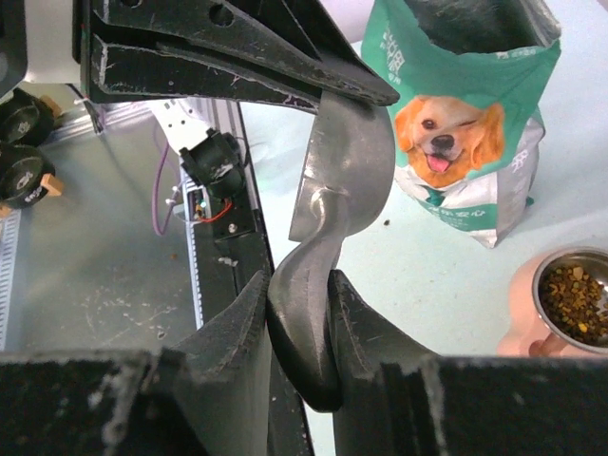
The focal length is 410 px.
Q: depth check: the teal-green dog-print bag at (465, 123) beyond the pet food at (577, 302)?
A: no
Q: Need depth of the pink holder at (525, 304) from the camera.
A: 51.9 cm
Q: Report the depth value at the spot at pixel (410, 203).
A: 65.1 cm
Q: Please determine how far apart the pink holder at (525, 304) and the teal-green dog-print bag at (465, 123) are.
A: 27.1 cm
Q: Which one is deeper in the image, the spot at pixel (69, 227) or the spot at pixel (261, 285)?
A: the spot at pixel (69, 227)
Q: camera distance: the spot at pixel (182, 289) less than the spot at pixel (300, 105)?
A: no
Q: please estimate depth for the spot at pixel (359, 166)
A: 17.0 cm
